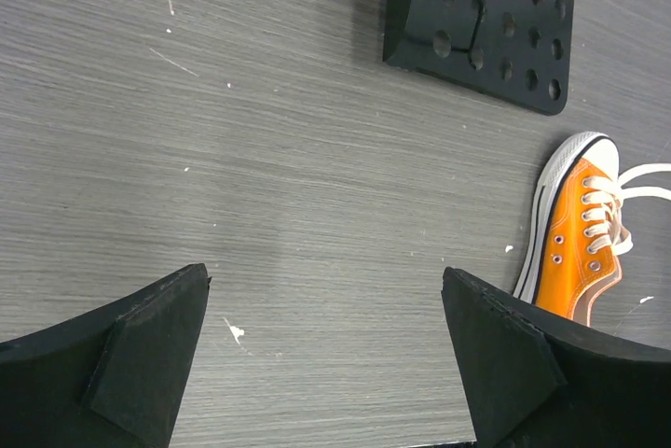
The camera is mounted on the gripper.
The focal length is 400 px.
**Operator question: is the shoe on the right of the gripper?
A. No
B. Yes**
B. Yes

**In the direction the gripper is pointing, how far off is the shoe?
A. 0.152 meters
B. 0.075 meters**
A. 0.152 meters

